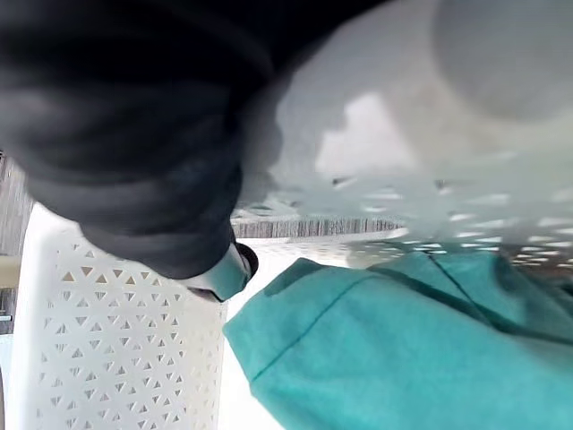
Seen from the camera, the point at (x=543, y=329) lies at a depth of 0.123 m.
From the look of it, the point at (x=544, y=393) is 0.093 m from the camera.
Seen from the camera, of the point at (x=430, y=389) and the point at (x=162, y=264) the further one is the point at (x=430, y=389).
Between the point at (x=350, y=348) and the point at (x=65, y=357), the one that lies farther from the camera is the point at (x=65, y=357).
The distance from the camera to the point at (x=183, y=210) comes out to 0.061 m.
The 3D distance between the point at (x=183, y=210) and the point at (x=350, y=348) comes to 0.102 m.
